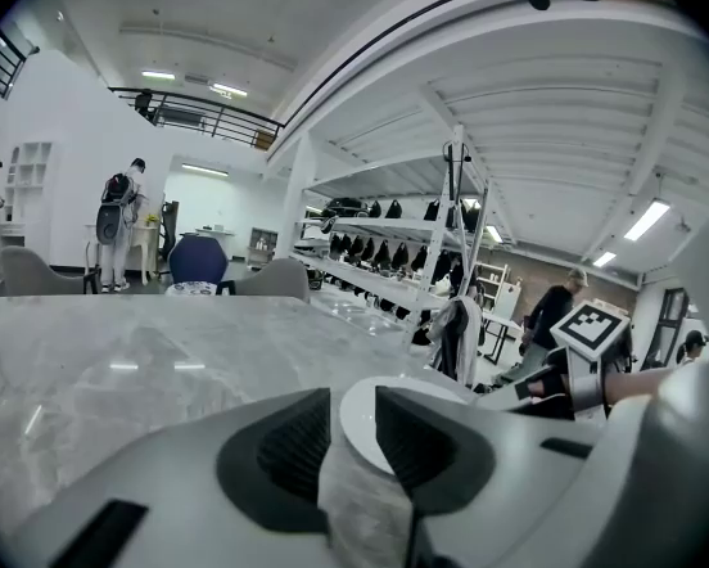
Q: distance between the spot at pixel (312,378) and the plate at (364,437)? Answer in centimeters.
11.5
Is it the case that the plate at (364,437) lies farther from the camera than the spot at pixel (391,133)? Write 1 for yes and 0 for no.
0
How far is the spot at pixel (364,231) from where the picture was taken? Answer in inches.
79.2
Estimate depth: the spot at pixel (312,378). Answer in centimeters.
25.3
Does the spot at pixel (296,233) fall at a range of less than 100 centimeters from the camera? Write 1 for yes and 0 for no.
0
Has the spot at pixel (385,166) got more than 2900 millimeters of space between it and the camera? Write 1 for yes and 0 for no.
0
